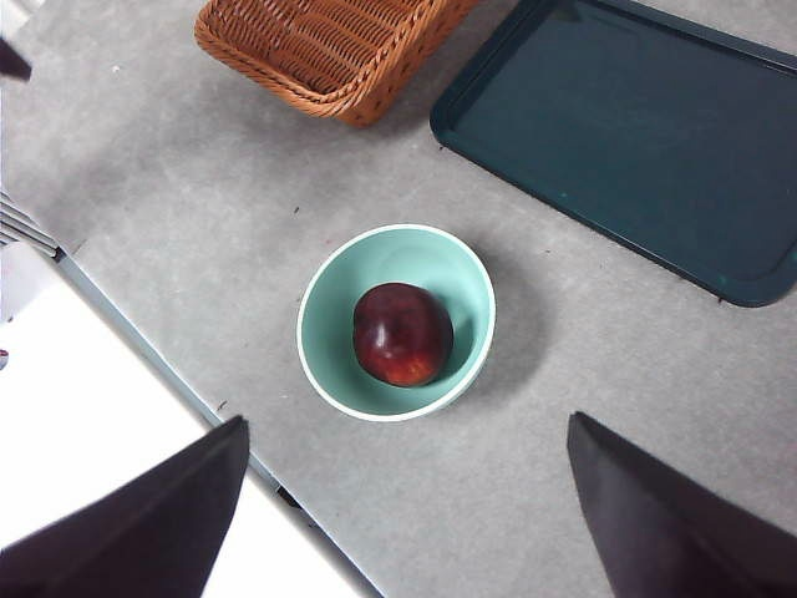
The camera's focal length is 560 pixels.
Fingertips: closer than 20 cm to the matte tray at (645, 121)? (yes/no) no
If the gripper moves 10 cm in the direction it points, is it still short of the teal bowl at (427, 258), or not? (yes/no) yes
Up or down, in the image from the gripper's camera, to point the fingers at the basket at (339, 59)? up
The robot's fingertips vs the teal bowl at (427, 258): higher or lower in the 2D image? lower
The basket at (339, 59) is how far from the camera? about 47.5 cm
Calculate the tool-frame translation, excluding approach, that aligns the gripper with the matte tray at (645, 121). 15.8 cm to the right / 4.5 cm up
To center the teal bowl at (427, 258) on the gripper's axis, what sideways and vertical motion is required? 1.2 cm to the right / 3.7 cm down
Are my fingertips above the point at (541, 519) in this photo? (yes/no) yes
